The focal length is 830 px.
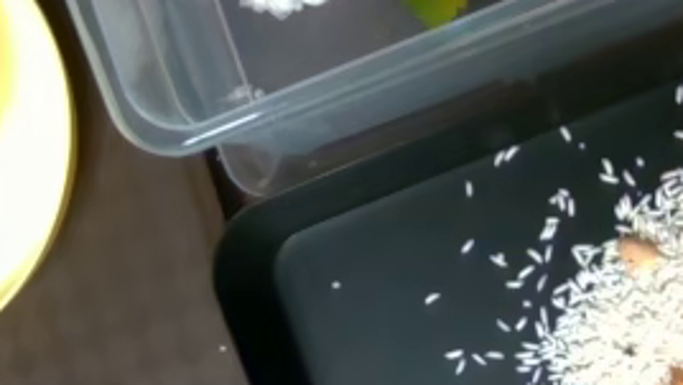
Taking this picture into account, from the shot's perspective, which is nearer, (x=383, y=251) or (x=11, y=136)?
(x=383, y=251)

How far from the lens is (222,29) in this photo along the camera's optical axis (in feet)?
1.096

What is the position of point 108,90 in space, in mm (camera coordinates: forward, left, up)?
(232, 63, 27)

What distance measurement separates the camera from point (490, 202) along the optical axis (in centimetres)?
30.8

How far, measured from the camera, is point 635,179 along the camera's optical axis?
0.973ft

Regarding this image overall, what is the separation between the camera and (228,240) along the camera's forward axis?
0.304m

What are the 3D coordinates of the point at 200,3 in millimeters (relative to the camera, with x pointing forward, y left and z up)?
(332, 54, 72)

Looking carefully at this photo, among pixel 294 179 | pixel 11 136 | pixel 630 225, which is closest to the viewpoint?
pixel 630 225

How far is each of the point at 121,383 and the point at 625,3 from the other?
23.5 centimetres

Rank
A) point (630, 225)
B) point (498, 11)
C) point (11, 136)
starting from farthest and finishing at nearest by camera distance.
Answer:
point (11, 136) > point (630, 225) > point (498, 11)

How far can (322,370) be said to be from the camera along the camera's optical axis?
31.6 centimetres

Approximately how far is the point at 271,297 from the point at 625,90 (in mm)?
153

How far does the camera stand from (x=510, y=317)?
0.990ft

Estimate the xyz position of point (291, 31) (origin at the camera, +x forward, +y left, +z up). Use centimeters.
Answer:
(33.0, 1.8, 6.1)

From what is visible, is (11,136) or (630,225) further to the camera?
(11,136)

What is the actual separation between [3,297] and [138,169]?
0.073 metres

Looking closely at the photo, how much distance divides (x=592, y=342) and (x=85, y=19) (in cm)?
19.9

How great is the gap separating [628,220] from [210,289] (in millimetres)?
162

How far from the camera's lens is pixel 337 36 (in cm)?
32.5

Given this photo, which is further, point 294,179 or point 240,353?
point 294,179

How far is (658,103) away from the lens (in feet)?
0.977

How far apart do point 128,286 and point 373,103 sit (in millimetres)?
138

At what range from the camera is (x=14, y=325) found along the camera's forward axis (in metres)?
0.347
